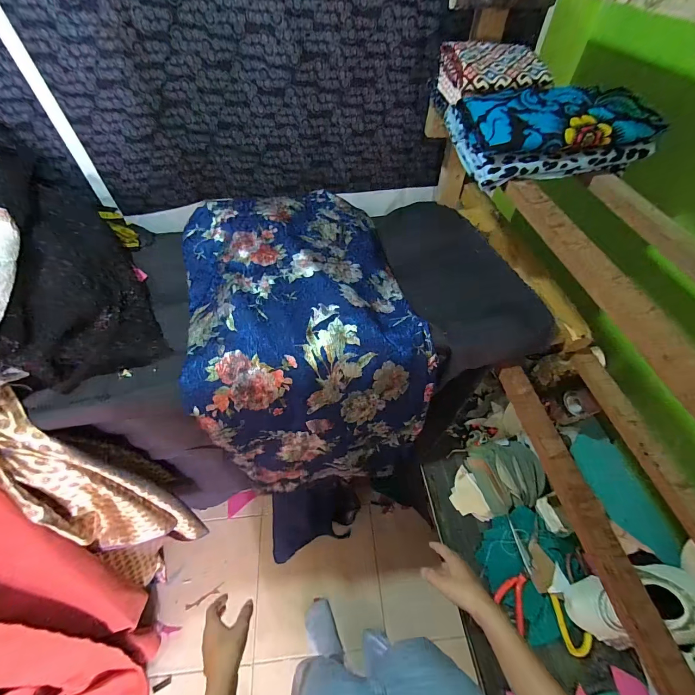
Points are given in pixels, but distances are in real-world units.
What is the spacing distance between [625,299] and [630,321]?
0.027 m

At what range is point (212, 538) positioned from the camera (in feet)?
3.763

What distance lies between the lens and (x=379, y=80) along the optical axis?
2.498 ft

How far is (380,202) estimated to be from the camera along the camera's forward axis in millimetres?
978

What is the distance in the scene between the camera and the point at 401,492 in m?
1.210

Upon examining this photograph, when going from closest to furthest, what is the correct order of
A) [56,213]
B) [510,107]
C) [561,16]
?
[510,107] → [56,213] → [561,16]

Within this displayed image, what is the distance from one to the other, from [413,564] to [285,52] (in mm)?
1436

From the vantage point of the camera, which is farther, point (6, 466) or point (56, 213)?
point (56, 213)

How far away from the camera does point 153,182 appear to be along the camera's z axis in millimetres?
845

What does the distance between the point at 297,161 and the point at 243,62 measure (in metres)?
0.219

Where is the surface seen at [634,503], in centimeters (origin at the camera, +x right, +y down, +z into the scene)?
(56.8, 30.9, 65.5)

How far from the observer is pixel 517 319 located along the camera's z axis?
597 millimetres

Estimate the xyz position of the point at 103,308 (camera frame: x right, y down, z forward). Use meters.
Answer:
(-0.421, -0.067, 0.571)

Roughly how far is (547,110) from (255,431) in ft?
2.259

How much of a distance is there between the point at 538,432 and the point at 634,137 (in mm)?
468

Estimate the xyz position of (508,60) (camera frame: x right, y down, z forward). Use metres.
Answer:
(0.293, -0.522, 0.602)

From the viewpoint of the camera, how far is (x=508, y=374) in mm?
589

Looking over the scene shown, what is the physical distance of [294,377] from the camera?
52.1cm

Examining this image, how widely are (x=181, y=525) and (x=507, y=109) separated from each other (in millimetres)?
1122

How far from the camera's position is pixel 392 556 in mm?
1122

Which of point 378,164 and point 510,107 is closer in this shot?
point 510,107

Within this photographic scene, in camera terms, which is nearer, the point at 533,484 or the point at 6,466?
the point at 6,466

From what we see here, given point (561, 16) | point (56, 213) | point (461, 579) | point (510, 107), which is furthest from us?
point (561, 16)
